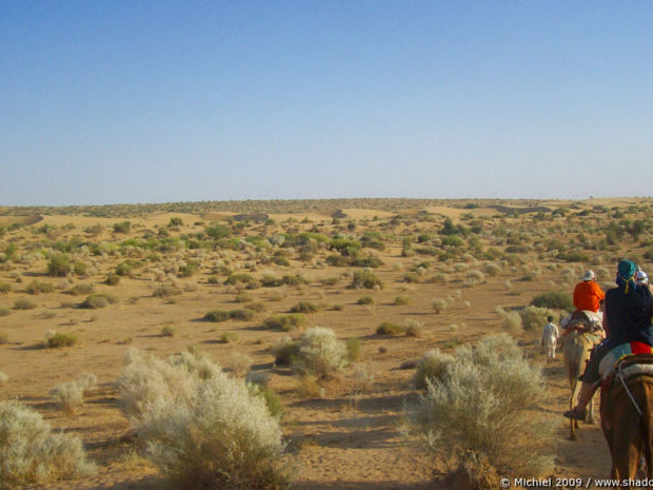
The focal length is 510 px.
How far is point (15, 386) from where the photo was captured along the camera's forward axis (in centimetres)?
1264

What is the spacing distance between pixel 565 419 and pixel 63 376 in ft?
38.8

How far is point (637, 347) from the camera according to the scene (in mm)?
5199

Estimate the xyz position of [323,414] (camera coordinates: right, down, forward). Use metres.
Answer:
(-0.05, 3.23, 9.76)

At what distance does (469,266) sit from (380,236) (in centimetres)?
1890

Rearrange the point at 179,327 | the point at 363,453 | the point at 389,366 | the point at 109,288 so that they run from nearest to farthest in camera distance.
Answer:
the point at 363,453 < the point at 389,366 < the point at 179,327 < the point at 109,288

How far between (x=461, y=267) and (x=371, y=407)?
2413 cm

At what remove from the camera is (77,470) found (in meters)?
7.24

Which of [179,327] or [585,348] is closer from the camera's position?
[585,348]

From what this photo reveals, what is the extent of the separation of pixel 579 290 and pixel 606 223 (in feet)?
193

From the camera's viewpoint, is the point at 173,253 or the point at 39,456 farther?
the point at 173,253

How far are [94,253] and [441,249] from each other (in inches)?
1113

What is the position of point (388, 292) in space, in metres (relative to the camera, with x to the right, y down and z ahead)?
(3.18, 2.45, 26.48)

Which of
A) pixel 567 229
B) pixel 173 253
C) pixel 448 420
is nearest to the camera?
pixel 448 420

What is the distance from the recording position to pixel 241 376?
12645mm

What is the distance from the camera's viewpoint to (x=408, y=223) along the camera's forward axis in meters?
68.9

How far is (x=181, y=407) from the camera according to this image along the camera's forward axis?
6679mm

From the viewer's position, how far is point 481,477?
5957 mm

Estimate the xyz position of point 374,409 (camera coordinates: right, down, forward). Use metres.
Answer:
(0.92, 3.16, 9.88)

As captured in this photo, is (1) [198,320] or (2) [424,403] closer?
(2) [424,403]

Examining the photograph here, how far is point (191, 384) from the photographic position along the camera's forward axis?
9852mm

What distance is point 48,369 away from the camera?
14.2 meters

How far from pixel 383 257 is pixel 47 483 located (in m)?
34.3
